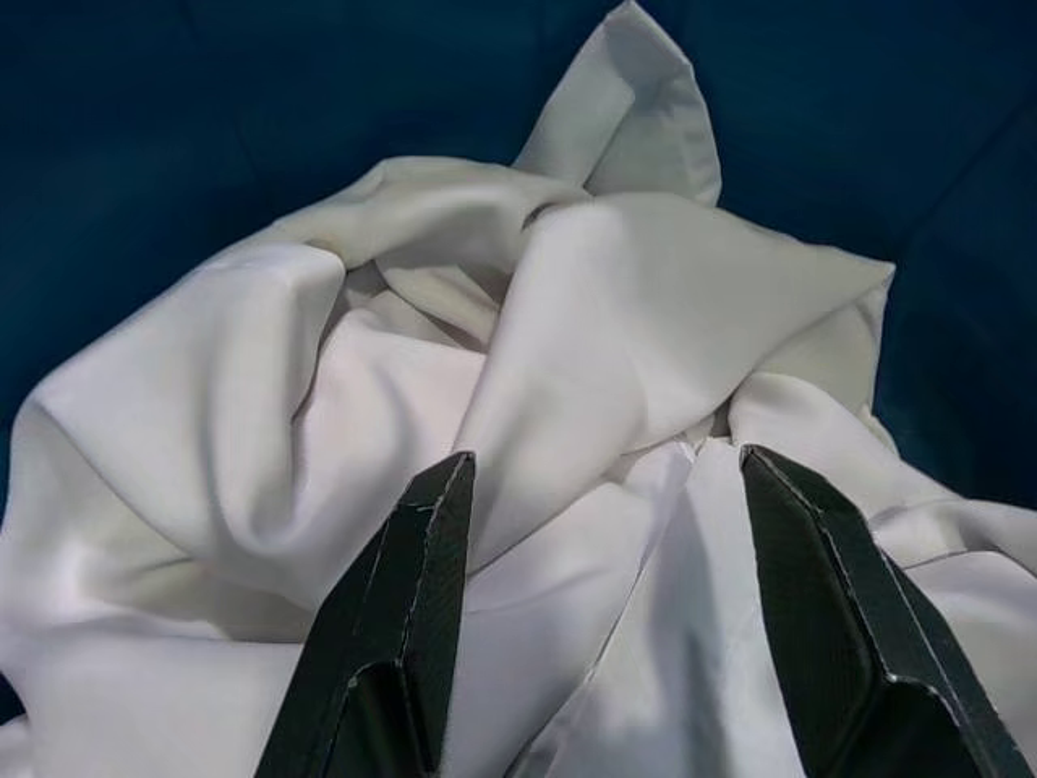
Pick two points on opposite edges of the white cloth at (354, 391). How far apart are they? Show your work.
Physical size ≈ 21.1 cm
Edges: (34, 391), (869, 391)
Size in pixels = 869 - 34 = 835 px
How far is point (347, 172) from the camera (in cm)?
17.6
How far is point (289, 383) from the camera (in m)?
0.135
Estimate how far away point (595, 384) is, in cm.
15.1
